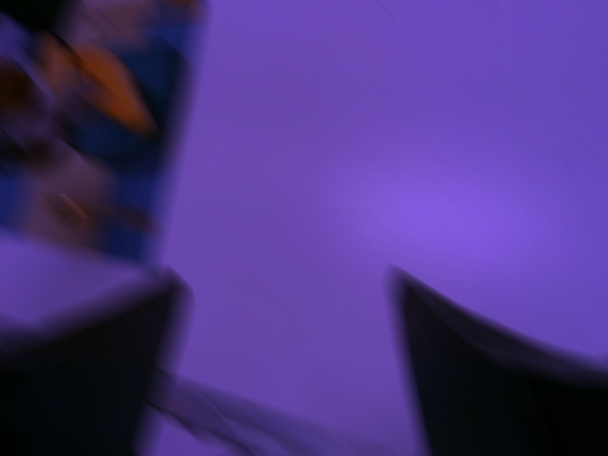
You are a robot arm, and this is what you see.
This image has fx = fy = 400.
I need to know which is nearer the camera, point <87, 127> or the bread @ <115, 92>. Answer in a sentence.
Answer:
Of point <87, 127> and the bread @ <115, 92>, the camera is closer to the bread @ <115, 92>.
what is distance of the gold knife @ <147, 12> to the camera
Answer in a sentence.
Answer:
Relative to the camera, the gold knife @ <147, 12> sits at a depth of 644 mm.
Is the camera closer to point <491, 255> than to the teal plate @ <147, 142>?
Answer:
yes
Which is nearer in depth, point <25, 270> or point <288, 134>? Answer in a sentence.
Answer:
Of point <25, 270> and point <288, 134>, nearest the camera position is point <288, 134>.
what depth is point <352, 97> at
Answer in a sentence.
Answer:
Point <352, 97> appears at a camera distance of 474 mm.
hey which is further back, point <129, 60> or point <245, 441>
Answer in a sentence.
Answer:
Given point <129, 60> and point <245, 441>, the farther one from the lens is point <129, 60>.
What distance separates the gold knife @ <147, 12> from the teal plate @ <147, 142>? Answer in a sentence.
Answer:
The segment joining the gold knife @ <147, 12> and the teal plate @ <147, 142> has a length of 237 mm.
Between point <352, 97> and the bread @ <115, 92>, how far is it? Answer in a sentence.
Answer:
In the real scene, the bread @ <115, 92> and point <352, 97> are separated by 308 mm, point to point.
